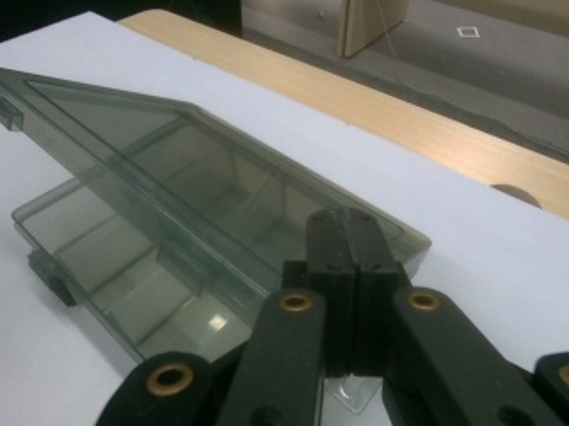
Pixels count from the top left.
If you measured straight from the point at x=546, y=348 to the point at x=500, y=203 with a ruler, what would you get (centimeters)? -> about 11.2 centimeters
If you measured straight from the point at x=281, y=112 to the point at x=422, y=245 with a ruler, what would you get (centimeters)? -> about 20.2 centimeters
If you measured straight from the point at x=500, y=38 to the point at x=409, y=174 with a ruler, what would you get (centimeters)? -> about 211.0 centimeters
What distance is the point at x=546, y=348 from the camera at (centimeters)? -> about 20.9 centimeters
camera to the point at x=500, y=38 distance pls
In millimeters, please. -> about 1931 millimeters
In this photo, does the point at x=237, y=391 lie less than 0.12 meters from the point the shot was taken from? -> yes
